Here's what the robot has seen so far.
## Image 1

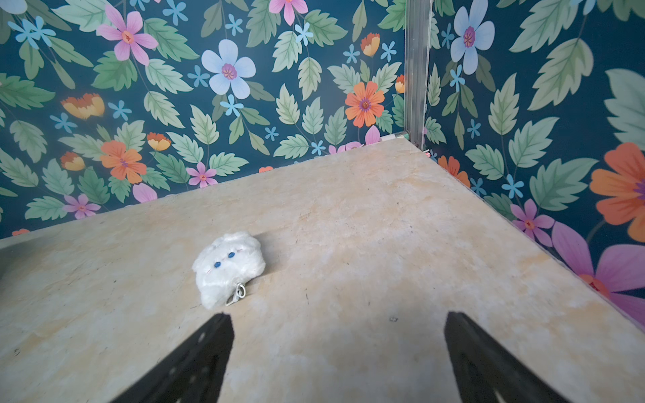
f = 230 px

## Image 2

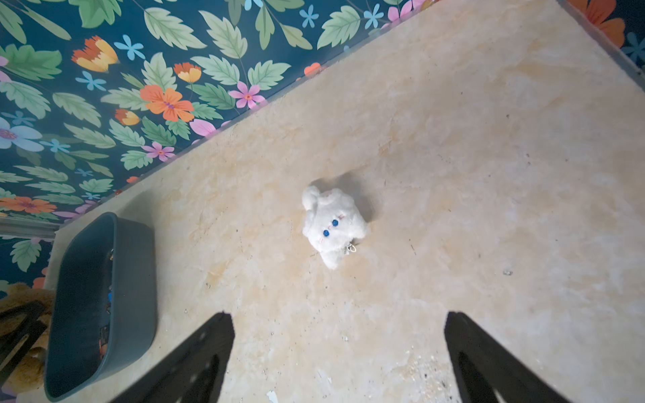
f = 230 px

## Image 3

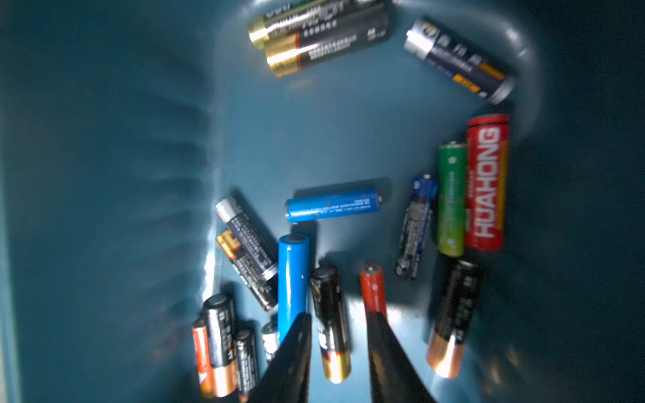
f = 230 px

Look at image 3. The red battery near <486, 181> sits 8.7 cm from the camera.
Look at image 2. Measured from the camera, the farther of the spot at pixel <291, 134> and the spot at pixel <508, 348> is the spot at pixel <291, 134>.
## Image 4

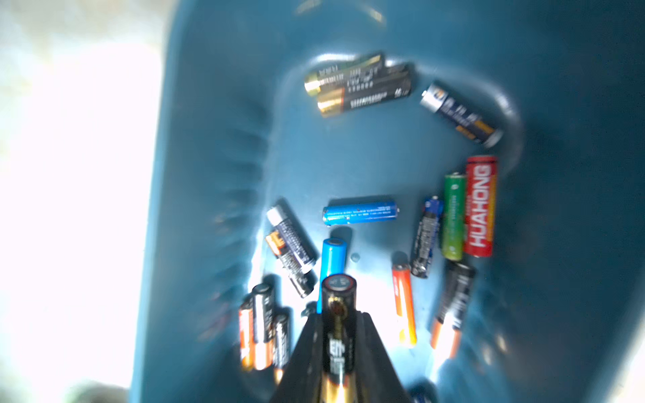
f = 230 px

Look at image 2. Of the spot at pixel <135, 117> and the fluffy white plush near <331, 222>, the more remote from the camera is the spot at pixel <135, 117>.
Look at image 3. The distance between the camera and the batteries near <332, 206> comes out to 9.8 cm.
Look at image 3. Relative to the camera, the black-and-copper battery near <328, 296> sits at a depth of 10.2 cm.
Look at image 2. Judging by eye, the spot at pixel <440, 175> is 26.1 cm from the camera.
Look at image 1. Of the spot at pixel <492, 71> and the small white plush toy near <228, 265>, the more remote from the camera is the spot at pixel <492, 71>.
